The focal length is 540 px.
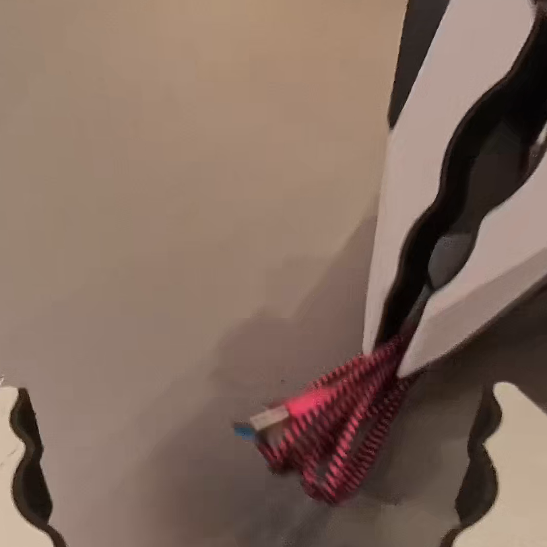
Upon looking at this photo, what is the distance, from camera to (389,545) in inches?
6.43

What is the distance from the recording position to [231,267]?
0.707 ft

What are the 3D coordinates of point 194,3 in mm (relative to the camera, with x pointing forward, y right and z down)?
(285, -36, -113)

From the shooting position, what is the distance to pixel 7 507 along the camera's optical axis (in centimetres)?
7.7

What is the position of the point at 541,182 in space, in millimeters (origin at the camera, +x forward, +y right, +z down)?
(143, 64, -18)

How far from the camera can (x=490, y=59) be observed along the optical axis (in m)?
0.156

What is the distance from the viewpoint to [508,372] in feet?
0.650

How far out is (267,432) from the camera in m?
0.149

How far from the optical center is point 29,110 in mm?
250

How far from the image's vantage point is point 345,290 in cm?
21.3

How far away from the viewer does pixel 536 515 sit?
0.256ft
